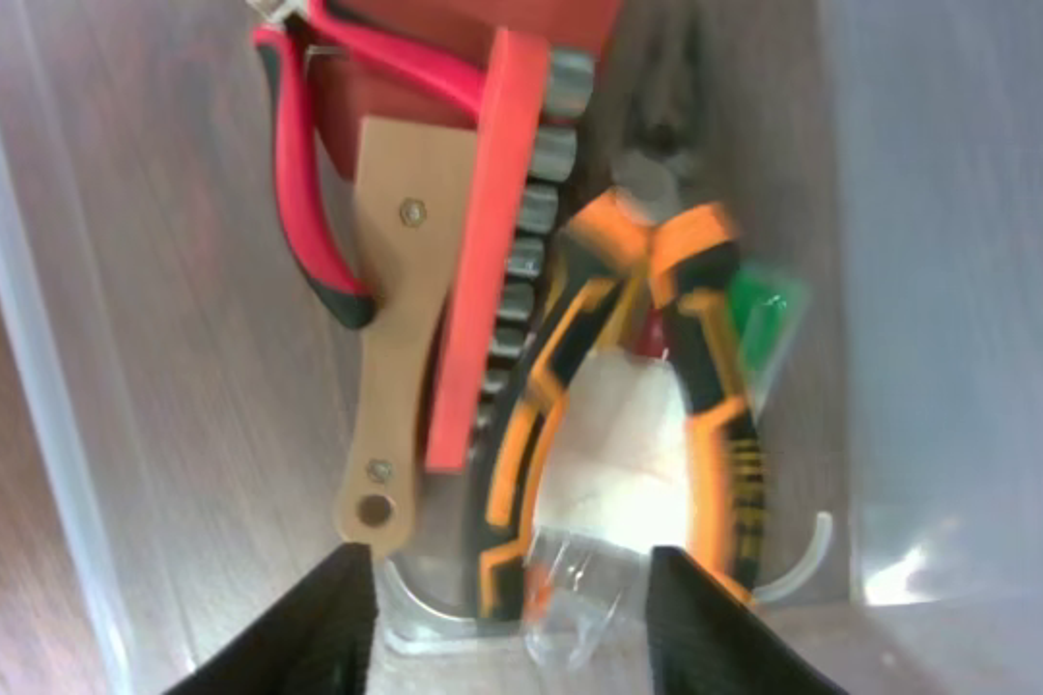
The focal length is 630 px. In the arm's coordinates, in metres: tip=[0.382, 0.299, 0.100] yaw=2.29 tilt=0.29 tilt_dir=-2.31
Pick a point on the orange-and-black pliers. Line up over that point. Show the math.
Orange-and-black pliers: pixel (686, 250)
Going straight down, the gripper lands at: (512, 443)
Offset right in the picture ≈ 0.043 m
Offset up in the picture ≈ 0.050 m
Picture right, in the arm's axes = (cos(yaw), sin(yaw)) = (cos(2.29), sin(2.29)) = (-0.659, 0.752)
Picture up, in the arm's axes = (-sin(yaw), cos(yaw)) = (-0.752, -0.659)
Move = offset right × picture right + offset up × picture up = 0.043 × (-0.659, 0.752) + 0.050 × (-0.752, -0.659) = (-0.066, -0.001) m
New position = tip + move = (0.382, 0.299) + (-0.066, -0.001) = (0.316, 0.298) m
Length of the move = √((-0.066)² + (-0.001)²) = 0.066 m
Already lined up (within 0.02 m)? 0.066 ≥ 0.02, so no
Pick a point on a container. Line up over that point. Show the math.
Container: pixel (922, 114)
Going straight down, the gripper lands at: (512, 443)
Offset right in the picture ≈ 0.120 m
Offset up in the picture ≈ 0.090 m
Picture right, in the arm's axes = (cos(yaw), sin(yaw)) = (cos(2.29), sin(2.29)) = (-0.659, 0.752)
Picture up, in the arm's axes = (-sin(yaw), cos(yaw)) = (-0.752, -0.659)
Move = offset right × picture right + offset up × picture up = 0.120 × (-0.659, 0.752) + 0.090 × (-0.752, -0.659) = (-0.147, 0.031) m
New position = tip + move = (0.382, 0.299) + (-0.147, 0.031) = (0.235, 0.330) m
Length of the move = √((-0.147)² + 0.031²) = 0.150 m
Already lined up (within 0.02 m)? 0.150 ≥ 0.02, so no
